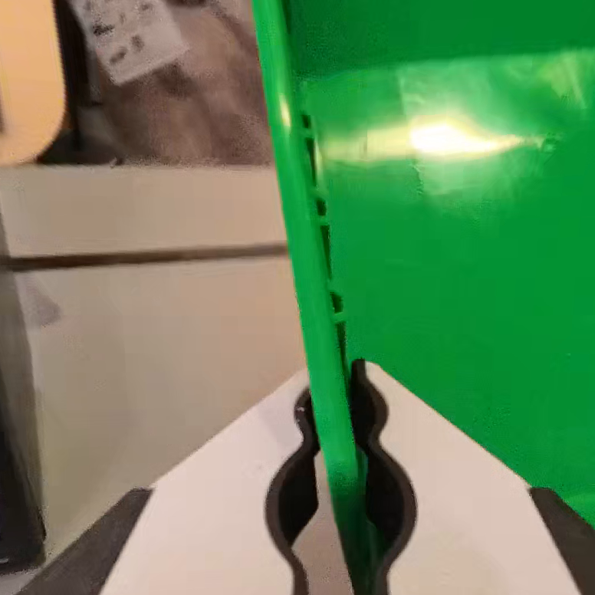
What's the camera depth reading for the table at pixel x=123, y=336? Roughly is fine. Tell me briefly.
48 centimetres from the camera.
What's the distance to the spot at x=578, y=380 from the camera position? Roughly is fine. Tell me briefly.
It's roughly 20 centimetres from the lens.
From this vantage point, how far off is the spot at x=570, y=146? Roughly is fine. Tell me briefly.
Looks like 24 centimetres.
